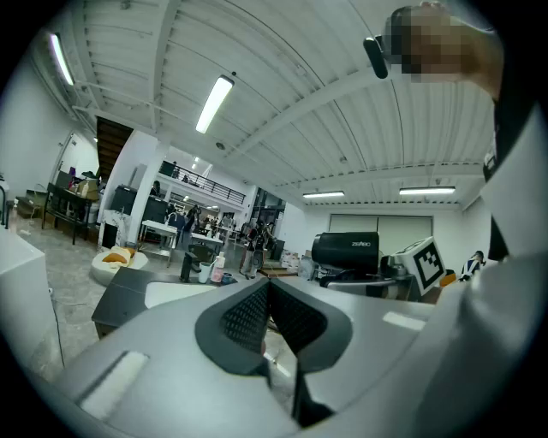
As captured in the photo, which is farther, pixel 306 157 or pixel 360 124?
pixel 306 157

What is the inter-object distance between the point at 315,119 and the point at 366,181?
5.872ft

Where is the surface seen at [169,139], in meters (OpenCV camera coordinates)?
(-2.390, -1.835, 2.289)

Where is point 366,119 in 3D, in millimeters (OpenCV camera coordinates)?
(1282, -1330, 1268)

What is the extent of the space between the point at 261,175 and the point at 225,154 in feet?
4.016

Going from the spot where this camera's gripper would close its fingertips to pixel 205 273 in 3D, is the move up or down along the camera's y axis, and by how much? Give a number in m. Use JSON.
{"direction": "down", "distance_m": 0.320}

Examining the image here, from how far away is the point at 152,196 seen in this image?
7.627 ft

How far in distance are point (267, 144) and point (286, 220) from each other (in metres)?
3.594

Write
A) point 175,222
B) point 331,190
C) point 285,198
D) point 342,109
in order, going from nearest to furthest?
point 342,109, point 175,222, point 331,190, point 285,198

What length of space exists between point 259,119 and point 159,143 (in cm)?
240.6

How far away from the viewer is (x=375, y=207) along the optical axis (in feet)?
11.558

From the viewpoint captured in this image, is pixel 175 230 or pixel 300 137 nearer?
pixel 300 137

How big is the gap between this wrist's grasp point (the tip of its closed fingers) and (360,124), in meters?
2.251

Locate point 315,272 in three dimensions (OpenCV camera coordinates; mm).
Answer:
(1570, 2003, 4286)

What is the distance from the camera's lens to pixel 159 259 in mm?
2268

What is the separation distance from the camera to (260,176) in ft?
12.762

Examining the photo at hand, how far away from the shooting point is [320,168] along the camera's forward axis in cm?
280.0

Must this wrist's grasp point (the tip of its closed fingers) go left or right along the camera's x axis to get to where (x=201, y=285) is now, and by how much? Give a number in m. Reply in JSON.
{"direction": "left", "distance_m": 0.462}

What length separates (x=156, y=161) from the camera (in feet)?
7.126

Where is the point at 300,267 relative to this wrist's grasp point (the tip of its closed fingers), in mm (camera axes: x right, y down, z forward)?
(1014, 1772, 4302)

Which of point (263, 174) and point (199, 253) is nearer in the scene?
point (199, 253)

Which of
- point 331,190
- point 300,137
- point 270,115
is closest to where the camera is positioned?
point 270,115

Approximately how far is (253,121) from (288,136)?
2.160 feet

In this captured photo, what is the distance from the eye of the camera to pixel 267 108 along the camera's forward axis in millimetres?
1570

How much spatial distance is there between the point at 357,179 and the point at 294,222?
122.38 inches

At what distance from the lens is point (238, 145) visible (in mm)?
2598

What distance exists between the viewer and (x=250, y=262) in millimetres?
3677
